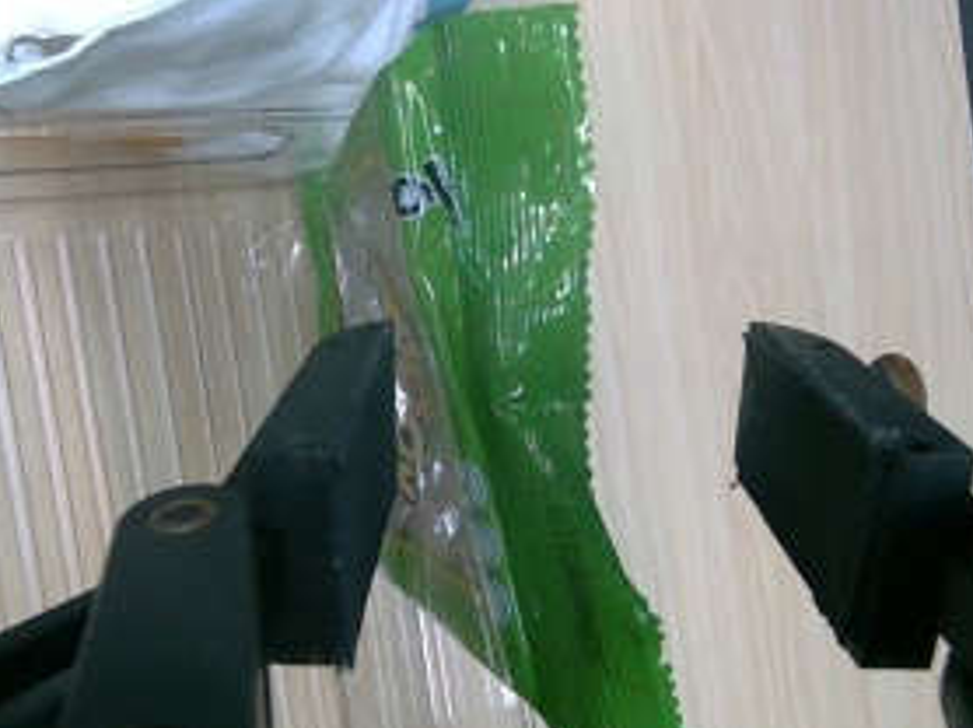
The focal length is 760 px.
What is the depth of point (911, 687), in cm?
35.6
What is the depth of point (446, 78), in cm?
11.5
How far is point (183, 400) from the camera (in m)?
0.230
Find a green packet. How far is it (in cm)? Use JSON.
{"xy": [449, 204], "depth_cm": 11.9}
